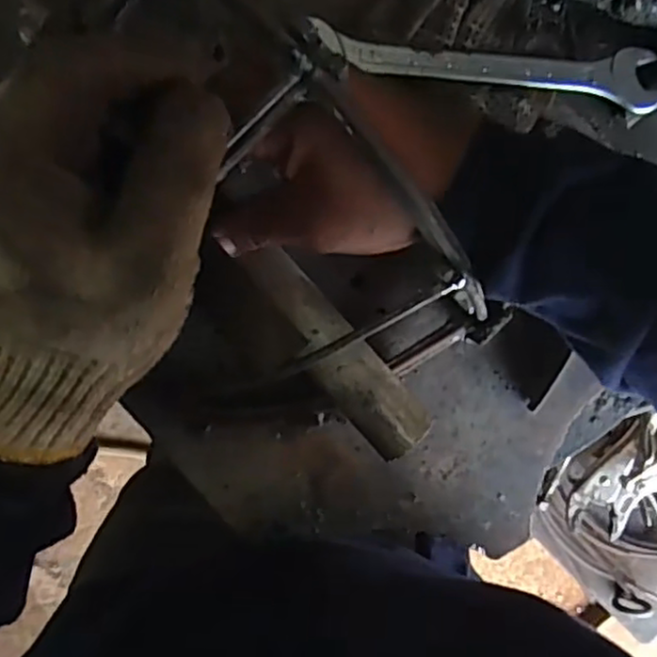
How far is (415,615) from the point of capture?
0.40 m

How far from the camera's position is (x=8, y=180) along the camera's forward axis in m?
0.21

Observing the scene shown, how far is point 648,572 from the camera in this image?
0.70m

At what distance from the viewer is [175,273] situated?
0.736 ft

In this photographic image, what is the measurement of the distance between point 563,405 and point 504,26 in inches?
8.30

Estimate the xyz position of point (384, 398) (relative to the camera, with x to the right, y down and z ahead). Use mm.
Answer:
(28, 34, 334)

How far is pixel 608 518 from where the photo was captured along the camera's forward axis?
68.6 centimetres

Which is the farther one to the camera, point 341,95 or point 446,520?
point 446,520

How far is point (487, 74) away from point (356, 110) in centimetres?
13.8

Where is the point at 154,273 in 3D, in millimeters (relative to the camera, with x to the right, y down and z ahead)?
(-54, -17, 219)

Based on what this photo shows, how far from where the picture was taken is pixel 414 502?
384 mm

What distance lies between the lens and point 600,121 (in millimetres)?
385

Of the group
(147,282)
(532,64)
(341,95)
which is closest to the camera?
(147,282)

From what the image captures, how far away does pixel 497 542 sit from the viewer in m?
0.38

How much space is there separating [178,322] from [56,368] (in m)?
0.04

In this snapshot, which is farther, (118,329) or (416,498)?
(416,498)

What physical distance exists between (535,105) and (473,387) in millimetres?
157

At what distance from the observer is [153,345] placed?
0.24m

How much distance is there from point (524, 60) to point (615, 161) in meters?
0.13

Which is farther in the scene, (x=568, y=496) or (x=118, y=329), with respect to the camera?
(x=568, y=496)

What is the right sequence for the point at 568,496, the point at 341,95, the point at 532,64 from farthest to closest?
the point at 568,496
the point at 532,64
the point at 341,95

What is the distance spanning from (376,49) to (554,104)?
4.00 inches

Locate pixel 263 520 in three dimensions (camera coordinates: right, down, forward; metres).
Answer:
(-0.036, 0.107, 0.389)
